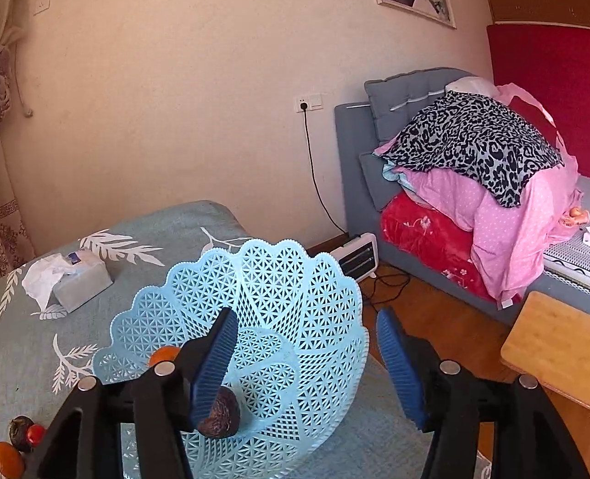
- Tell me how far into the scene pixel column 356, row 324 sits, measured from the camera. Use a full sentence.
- Looking through the camera, pixel column 356, row 324 is about 15.8 cm away.
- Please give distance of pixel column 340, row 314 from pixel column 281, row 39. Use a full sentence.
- The estimated distance from pixel column 281, row 39 to pixel column 340, row 314 is 148.8 cm.
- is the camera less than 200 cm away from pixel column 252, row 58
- yes
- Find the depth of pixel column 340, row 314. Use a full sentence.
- Measured from the camera, pixel column 340, row 314 is 18.5 cm away.
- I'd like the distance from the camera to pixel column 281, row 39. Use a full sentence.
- Relative to the camera, pixel column 281, row 39 sits at a depth of 119.5 cm.
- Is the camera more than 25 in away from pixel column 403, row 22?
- yes
